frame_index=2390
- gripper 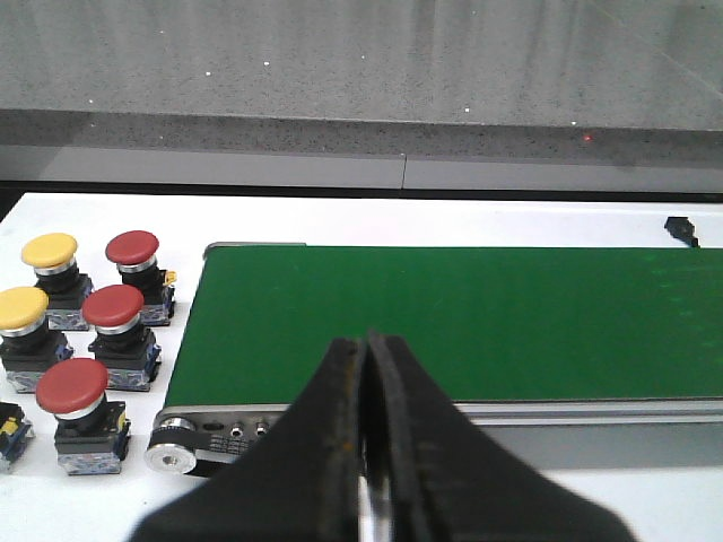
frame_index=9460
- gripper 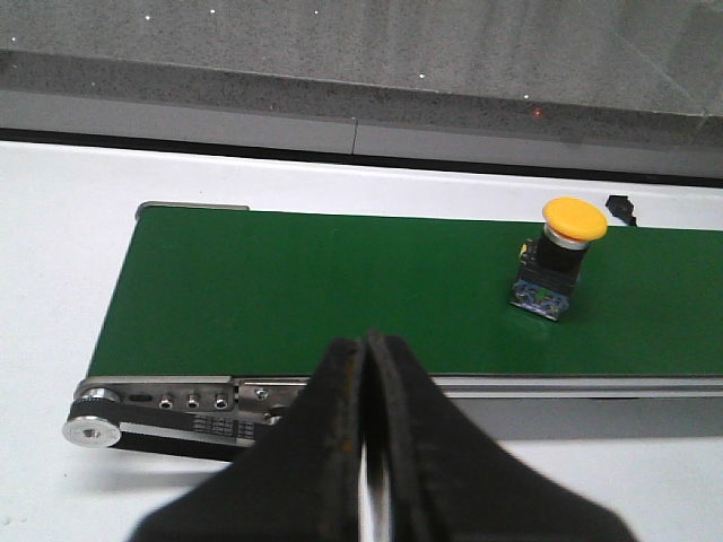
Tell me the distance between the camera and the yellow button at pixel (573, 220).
33.5 centimeters
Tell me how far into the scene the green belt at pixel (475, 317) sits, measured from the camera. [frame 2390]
38.1 centimeters
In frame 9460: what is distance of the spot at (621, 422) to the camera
39.7 centimeters
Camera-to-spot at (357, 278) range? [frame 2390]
41.0 centimeters
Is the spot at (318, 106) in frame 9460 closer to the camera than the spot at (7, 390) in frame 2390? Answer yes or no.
No
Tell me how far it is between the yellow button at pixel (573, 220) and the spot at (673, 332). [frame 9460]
11.8 centimeters
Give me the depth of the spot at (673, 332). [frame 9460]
37.6 centimeters
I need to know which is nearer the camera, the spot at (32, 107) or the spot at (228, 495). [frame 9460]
The spot at (228, 495)
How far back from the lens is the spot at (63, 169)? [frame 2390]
60.3 centimeters
